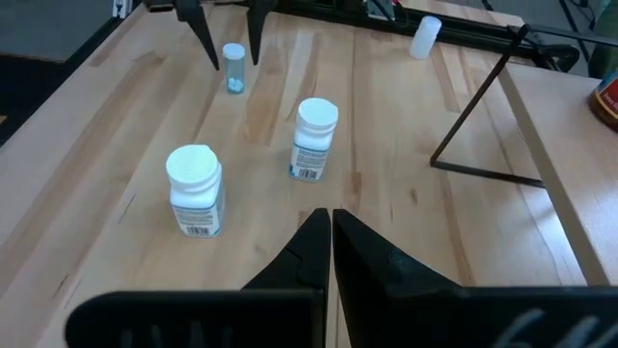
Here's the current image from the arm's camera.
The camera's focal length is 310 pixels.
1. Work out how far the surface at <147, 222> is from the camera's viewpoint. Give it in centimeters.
30.0 centimeters
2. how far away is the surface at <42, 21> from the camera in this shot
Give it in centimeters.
198.5 centimeters
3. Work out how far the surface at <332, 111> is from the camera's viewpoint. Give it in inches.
12.1 inches
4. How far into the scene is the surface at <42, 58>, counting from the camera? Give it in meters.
1.771 meters
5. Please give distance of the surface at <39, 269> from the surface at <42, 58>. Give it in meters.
2.107 meters
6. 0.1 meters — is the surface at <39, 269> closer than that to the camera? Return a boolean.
False
